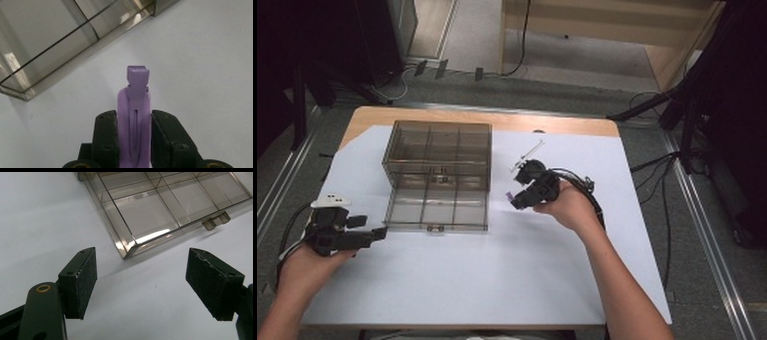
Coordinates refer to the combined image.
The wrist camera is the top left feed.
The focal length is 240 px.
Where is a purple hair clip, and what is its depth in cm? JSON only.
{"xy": [134, 137], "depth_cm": 9.3}
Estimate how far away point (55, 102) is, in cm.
16.0
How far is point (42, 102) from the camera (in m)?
0.161
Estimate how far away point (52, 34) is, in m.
0.165
